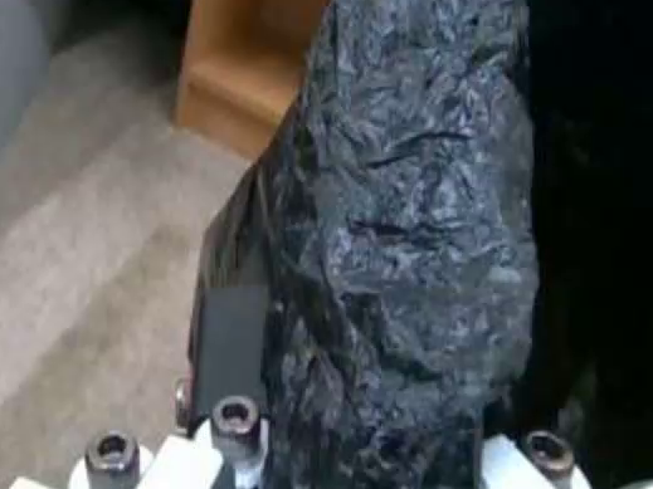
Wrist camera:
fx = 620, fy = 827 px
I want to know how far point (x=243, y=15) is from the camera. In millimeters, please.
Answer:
983 millimetres
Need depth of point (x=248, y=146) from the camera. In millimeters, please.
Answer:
854 millimetres
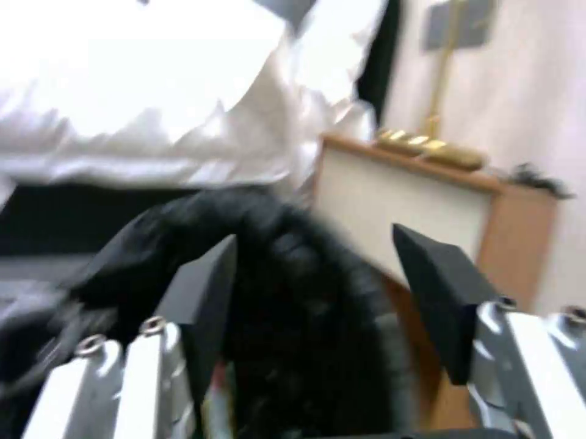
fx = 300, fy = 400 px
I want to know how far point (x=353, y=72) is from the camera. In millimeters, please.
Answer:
864 millimetres
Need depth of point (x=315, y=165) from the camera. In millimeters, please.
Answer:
701 millimetres
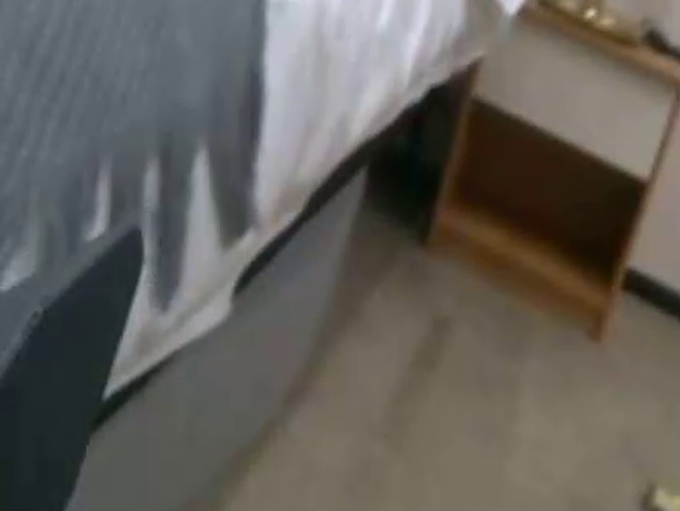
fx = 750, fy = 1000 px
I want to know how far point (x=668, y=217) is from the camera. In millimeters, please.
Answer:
1732 millimetres
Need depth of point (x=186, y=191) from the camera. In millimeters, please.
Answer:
455 millimetres
